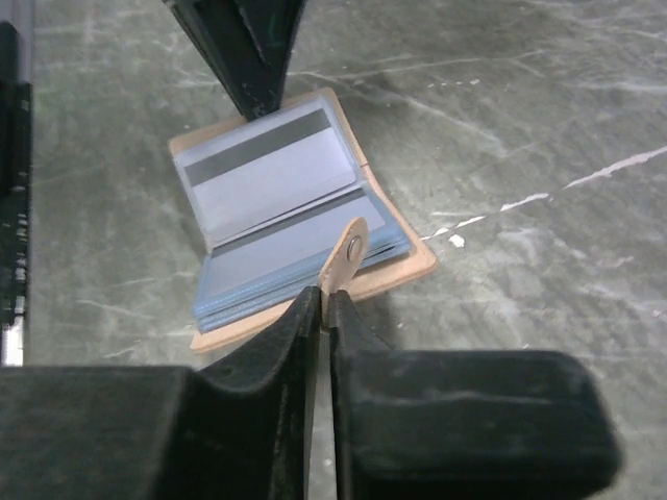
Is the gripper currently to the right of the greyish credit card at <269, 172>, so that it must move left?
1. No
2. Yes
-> 2
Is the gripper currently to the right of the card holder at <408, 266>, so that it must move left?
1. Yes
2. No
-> 2
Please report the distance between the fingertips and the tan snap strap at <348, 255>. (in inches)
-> 0.6 in
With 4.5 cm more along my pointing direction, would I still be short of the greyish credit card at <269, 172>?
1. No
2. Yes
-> 2
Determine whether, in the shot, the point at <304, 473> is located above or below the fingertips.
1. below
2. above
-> 1
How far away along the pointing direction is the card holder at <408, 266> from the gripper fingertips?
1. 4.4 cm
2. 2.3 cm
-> 2
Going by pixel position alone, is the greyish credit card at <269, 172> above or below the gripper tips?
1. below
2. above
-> 2
